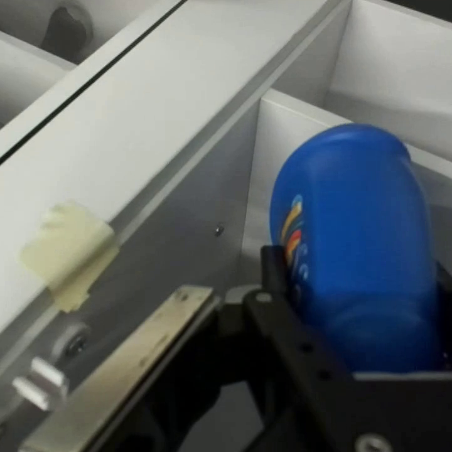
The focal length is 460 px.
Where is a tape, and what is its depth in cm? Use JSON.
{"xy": [71, 252], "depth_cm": 13.4}
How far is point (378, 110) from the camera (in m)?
0.309
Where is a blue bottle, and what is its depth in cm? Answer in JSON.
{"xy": [350, 223], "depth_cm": 14.1}
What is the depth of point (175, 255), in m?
0.192
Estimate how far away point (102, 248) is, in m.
0.142
